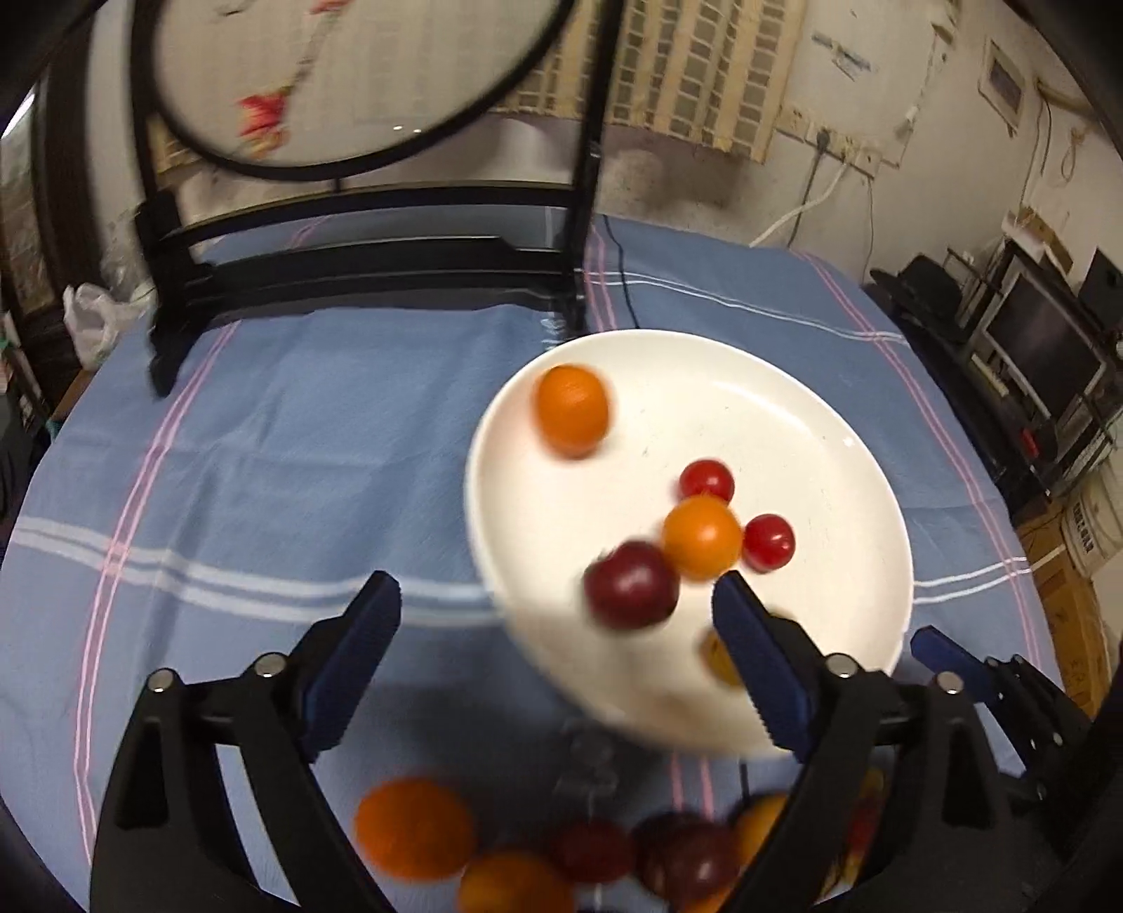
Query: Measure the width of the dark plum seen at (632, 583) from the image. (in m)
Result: 0.038 m.
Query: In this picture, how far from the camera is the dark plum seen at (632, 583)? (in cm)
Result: 15.8 cm.
